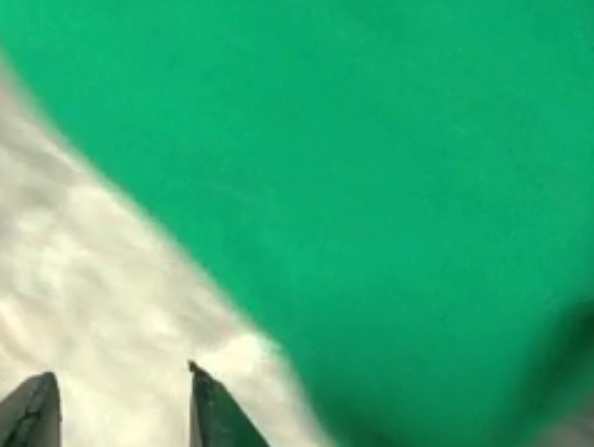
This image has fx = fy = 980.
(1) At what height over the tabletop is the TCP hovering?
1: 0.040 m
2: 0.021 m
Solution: 1: 0.040 m
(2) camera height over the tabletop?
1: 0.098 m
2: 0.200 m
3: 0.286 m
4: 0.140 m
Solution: 1: 0.098 m
